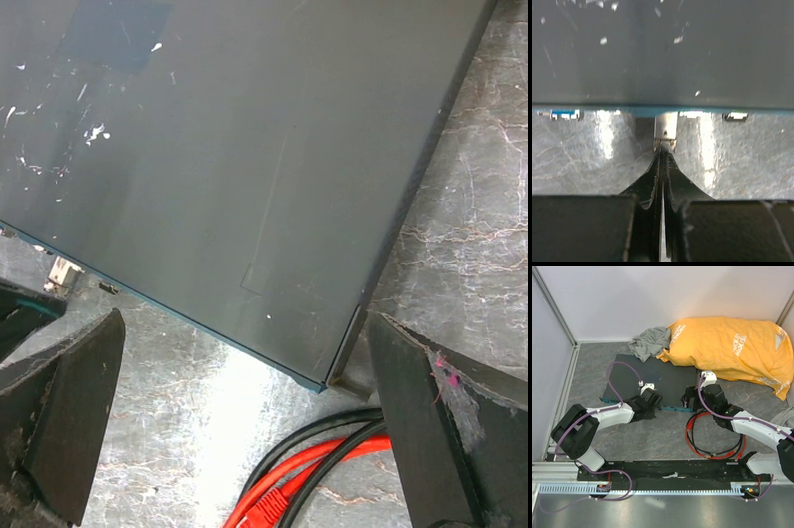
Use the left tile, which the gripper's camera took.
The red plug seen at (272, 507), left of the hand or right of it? right
